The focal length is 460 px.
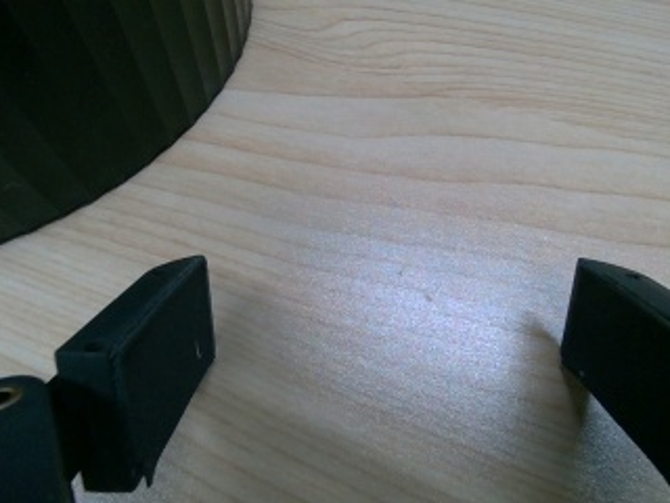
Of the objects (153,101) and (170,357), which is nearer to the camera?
(170,357)

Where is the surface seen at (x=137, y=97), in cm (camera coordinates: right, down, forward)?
(-4.8, -3.8, 11.2)

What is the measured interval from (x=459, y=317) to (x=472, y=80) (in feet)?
0.261

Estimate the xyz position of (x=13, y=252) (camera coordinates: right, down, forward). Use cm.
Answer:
(-8.0, 0.0, 11.5)

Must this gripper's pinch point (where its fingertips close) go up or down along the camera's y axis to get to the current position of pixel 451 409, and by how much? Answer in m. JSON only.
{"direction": "down", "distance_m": 0.027}

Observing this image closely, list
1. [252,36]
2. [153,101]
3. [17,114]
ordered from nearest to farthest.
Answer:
[17,114]
[153,101]
[252,36]

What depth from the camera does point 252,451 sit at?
0.091 m

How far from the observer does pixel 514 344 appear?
101 mm

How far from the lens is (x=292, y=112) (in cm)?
13.6

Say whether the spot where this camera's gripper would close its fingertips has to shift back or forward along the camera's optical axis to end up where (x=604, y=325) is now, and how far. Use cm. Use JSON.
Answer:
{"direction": "back", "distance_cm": 3.7}

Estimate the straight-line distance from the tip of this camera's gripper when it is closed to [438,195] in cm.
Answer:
2.8

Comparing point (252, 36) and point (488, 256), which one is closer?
point (488, 256)

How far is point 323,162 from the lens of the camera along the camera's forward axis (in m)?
0.127

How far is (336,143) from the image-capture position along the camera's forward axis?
130 millimetres

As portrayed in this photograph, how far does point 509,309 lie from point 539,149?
2.01 inches

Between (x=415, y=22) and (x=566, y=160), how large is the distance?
2.83 inches

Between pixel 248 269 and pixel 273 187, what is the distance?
0.025 m

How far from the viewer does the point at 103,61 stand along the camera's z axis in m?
0.100

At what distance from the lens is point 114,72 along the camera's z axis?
0.338 feet

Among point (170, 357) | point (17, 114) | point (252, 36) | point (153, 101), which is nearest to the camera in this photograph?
point (170, 357)

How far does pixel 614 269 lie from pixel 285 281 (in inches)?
2.70

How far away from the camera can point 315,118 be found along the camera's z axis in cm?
13.5

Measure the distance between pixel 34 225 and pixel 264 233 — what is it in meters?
0.058

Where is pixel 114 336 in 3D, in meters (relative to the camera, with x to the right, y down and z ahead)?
(-0.029, 0.011, 0.061)

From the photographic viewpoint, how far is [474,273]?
0.109 meters

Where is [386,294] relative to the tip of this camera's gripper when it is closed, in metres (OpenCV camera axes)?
(0.000, 0.004, -0.005)

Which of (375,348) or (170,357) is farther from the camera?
(375,348)
